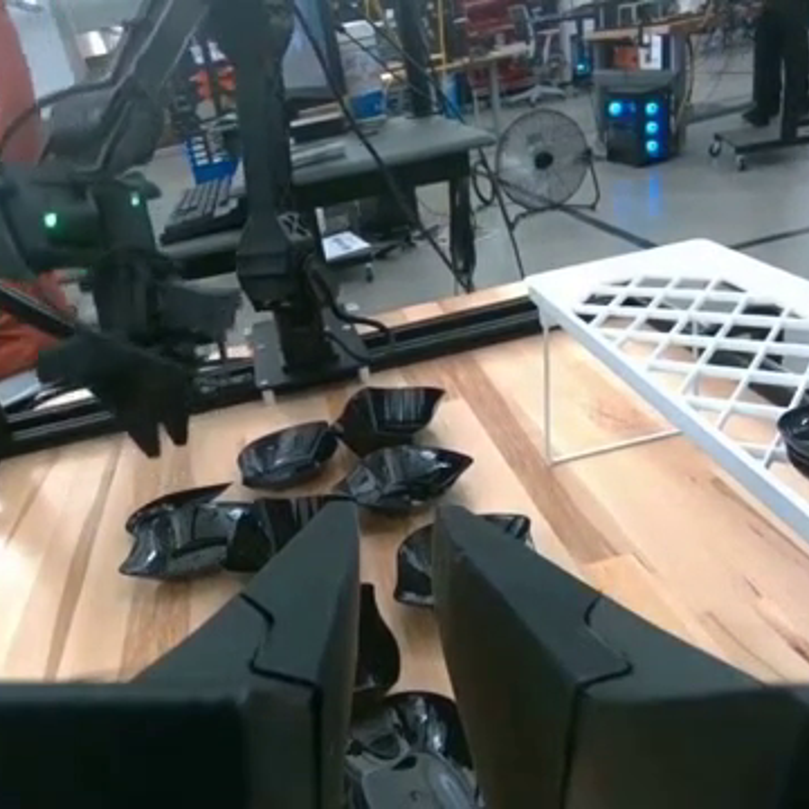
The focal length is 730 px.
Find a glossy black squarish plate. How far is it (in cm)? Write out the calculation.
Location: (403, 475)
Edges: (344, 479), (457, 479)
Apparent size = 457 - 344 = 113 px
True size ≈ 8.8 cm
Depth = focal length · true size / apparent size = 730 · 8.8 / 113 = 56.8 cm
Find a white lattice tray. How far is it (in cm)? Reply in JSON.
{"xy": [677, 304], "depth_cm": 44.1}
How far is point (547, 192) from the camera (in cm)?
375.2
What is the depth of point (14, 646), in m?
0.521
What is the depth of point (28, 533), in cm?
65.4
